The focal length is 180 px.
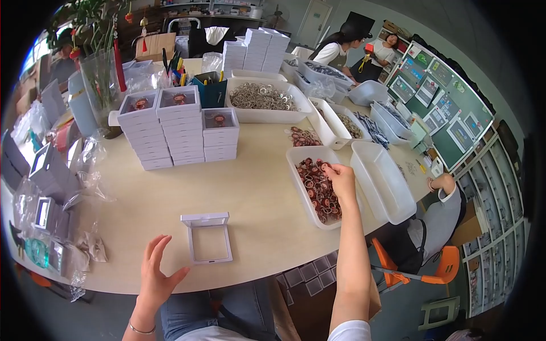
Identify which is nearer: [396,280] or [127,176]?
[127,176]

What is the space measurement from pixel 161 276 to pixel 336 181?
408 mm

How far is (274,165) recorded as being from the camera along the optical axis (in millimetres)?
515

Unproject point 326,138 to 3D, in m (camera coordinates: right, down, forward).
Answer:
(0.214, -0.140, 0.596)

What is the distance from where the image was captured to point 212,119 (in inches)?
16.22

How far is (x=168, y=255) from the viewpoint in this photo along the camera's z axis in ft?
1.03

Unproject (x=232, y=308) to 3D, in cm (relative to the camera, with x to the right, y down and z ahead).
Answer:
(-11.1, 41.7, 43.4)

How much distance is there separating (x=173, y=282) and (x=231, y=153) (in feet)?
1.15

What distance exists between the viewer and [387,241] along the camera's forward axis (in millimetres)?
753

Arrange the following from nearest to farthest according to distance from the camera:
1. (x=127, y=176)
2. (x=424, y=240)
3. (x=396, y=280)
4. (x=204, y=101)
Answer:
(x=127, y=176) → (x=204, y=101) → (x=424, y=240) → (x=396, y=280)

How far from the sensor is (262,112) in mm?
587

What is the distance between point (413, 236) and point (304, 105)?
31.95 inches

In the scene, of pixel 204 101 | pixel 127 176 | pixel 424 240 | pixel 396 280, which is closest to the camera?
pixel 127 176

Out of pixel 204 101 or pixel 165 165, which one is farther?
pixel 204 101

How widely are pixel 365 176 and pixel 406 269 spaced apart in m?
0.61

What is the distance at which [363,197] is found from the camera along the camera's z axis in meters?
0.53

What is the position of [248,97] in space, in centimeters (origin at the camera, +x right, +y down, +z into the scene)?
(-7.0, -29.1, 59.6)

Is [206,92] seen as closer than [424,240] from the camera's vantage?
Yes

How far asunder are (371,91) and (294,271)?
3.856ft

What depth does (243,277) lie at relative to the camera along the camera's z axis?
0.33 meters

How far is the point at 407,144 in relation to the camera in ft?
3.11

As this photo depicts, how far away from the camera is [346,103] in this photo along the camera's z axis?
101.3 centimetres

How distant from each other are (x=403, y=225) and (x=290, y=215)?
0.70 meters
